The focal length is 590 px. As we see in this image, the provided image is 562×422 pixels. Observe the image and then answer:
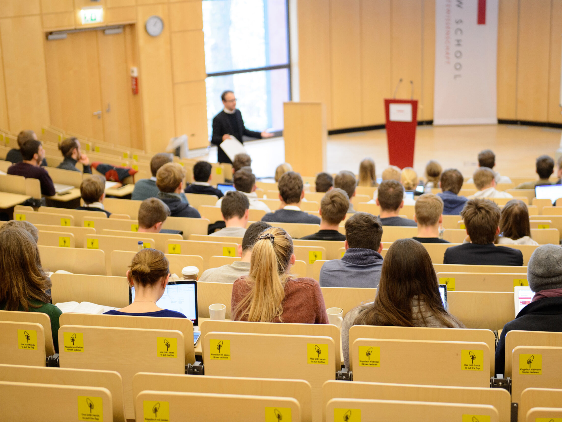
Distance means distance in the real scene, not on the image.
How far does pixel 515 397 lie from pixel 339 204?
2.17 metres

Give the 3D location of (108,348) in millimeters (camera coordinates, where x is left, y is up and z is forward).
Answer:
(755, -599, 2590)

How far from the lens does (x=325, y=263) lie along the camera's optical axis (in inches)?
139

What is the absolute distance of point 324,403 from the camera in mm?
2152

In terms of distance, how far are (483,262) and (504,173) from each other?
7118 millimetres

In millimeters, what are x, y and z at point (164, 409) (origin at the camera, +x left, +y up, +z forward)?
(410, -696, 2084)

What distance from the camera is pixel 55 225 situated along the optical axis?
16.7 ft

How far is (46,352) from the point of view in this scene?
2.77 m

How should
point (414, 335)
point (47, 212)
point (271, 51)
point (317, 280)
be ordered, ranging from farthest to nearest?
point (271, 51)
point (47, 212)
point (317, 280)
point (414, 335)

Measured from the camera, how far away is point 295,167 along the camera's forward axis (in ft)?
33.1

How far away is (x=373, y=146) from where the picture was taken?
13.0 m

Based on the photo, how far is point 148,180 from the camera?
6335 millimetres

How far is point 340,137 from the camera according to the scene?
46.5ft

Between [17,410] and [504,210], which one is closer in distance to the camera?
[17,410]

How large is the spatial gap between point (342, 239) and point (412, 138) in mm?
6115

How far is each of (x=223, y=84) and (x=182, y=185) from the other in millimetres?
7653

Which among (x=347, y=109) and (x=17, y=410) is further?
(x=347, y=109)

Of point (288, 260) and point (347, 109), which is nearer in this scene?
point (288, 260)

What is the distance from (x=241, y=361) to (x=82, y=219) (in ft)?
10.3

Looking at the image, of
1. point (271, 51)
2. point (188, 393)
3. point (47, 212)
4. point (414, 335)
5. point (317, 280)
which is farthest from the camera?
point (271, 51)

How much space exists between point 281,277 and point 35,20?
27.4ft

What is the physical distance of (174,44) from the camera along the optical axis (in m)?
11.0

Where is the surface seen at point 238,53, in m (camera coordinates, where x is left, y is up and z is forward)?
(0.93, 3.44, 12.94)
